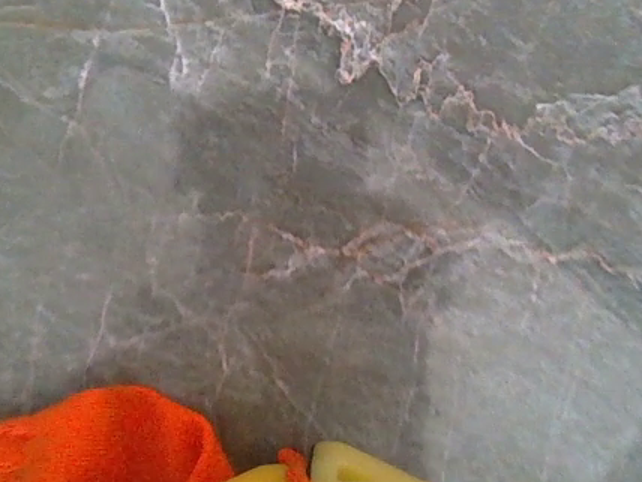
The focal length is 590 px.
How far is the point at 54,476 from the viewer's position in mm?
92

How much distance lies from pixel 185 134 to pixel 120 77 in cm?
1.2

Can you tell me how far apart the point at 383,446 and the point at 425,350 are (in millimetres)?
18

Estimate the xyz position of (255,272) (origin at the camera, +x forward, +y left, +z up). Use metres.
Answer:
(0.092, 0.010, -0.005)

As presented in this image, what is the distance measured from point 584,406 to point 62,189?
0.09 meters

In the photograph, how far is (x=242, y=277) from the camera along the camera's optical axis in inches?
3.62

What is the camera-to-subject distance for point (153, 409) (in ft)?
0.30

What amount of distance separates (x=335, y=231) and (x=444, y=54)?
0.03m

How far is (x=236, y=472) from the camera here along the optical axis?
0.315ft

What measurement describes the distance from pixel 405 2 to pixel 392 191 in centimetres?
2.8

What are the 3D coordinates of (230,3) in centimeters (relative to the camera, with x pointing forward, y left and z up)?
(8.7, 1.3, 3.5)

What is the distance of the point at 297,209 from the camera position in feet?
0.30

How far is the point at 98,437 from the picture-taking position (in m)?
0.09

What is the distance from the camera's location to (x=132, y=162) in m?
0.09

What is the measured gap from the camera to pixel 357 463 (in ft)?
0.28

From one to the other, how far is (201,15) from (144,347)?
0.05m

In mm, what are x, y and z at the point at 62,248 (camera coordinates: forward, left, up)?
(89, 40, -1)

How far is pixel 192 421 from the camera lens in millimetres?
92
